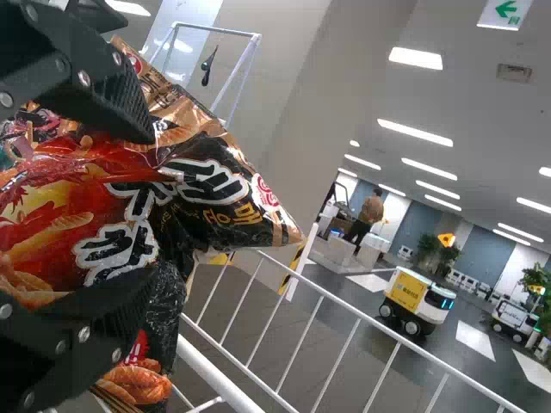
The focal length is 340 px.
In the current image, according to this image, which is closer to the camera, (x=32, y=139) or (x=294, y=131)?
(x=32, y=139)

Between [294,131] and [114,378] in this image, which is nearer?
[114,378]

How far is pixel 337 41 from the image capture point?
1598 mm

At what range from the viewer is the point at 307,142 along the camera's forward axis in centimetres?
172.1

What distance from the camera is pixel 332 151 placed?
6.407ft

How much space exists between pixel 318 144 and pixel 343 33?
1.803ft

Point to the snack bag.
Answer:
(202,205)

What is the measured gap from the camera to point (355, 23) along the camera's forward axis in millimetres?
1654

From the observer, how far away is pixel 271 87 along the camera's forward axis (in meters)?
1.54

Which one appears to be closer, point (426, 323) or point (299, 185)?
point (299, 185)

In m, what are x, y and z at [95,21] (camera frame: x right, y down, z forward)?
(-0.817, -0.817, 1.498)

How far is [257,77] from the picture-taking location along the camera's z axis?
5.224ft

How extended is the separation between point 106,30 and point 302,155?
1.08 m

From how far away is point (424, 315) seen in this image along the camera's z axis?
3774 millimetres

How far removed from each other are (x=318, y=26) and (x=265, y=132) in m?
0.51

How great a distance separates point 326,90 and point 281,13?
1.375 feet

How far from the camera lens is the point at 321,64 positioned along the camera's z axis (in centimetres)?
157.3

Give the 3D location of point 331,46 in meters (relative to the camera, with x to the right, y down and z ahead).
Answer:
(0.246, -0.740, 1.580)
